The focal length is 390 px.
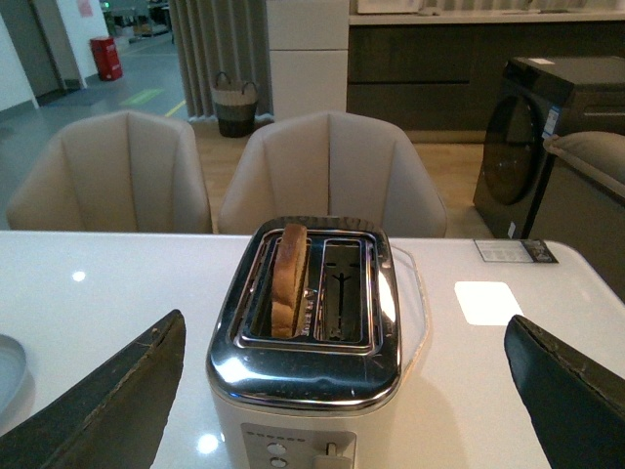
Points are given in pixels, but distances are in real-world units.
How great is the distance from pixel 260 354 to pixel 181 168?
0.700m

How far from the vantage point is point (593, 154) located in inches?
50.69

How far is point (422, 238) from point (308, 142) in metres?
0.339

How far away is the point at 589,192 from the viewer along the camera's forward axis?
4.374 ft

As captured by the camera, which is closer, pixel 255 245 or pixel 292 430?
pixel 292 430

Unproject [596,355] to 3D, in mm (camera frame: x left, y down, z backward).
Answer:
(-383, 157, -520)

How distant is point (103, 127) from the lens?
921mm

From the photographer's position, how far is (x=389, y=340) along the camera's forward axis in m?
0.293

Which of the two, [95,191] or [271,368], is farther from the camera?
[95,191]

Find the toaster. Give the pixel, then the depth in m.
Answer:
(308, 377), 0.265 m

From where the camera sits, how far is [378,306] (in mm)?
323

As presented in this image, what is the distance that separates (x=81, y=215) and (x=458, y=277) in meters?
0.871

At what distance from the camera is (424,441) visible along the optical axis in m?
0.419

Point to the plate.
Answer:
(7, 377)

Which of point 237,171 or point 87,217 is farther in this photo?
point 87,217

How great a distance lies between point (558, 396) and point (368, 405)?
19.1cm

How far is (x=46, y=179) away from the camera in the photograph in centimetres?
88.1

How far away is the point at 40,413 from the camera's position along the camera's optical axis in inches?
2.58

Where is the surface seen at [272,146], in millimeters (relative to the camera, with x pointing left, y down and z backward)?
(88, -206, -862)

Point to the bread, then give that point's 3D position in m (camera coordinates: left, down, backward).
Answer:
[288, 278], at (0.019, 0.031, -0.307)
